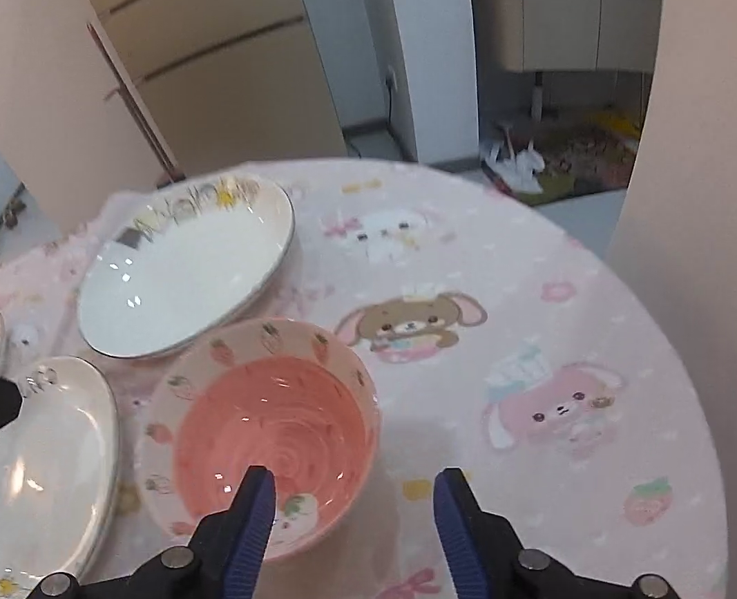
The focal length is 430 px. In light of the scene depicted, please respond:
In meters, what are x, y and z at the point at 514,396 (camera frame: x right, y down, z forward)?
(0.084, 0.053, 0.227)

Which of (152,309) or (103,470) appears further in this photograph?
(152,309)

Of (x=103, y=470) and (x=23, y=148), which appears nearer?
(x=103, y=470)

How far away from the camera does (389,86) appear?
1.48 m

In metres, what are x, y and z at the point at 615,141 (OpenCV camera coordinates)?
(1.110, -0.758, 1.605)

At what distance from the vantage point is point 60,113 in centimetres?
129.3

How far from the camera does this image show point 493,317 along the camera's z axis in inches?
10.39

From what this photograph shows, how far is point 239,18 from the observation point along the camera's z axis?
0.92m

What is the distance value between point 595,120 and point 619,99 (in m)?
0.23

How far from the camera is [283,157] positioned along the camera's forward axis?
50.92 inches

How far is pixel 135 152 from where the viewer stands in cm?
153.9

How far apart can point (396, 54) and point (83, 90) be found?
1196 mm

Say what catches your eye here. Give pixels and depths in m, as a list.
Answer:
- pink cartoon tablecloth (524, 322): 0.258 m
- big white plate (186, 273): 0.342 m

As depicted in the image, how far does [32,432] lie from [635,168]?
2.064ft

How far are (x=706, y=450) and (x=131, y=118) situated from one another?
1875 millimetres

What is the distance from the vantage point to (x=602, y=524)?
0.17 m

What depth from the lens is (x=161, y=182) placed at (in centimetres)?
166.8

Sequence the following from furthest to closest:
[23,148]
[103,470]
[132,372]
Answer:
1. [23,148]
2. [132,372]
3. [103,470]
